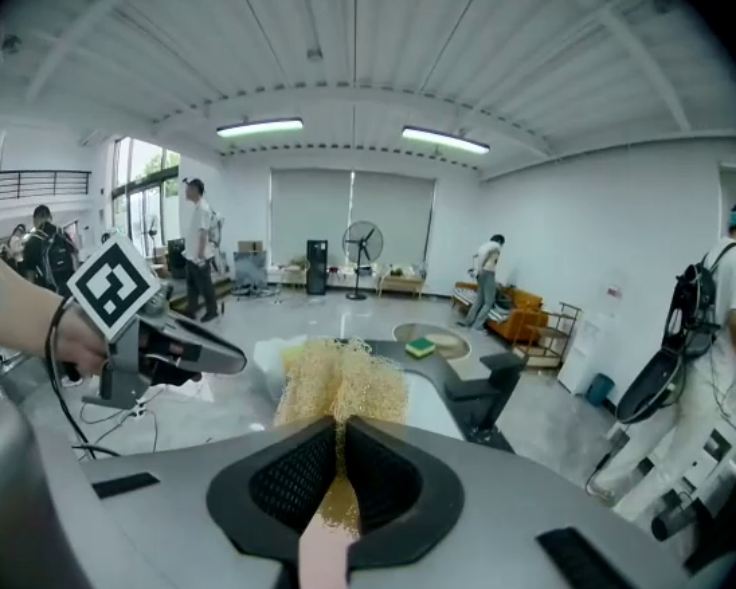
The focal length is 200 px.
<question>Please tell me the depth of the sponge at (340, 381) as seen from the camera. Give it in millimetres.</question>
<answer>106 millimetres</answer>
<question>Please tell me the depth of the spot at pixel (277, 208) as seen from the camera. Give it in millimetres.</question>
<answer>3654 millimetres</answer>
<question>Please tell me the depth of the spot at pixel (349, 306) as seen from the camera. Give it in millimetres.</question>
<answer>3239 millimetres</answer>
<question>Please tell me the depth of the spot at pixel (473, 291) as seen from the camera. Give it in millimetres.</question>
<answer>3485 millimetres</answer>
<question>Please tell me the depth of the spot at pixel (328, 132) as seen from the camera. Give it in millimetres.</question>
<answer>2783 millimetres</answer>
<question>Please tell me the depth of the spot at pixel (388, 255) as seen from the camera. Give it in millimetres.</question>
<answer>4106 millimetres</answer>
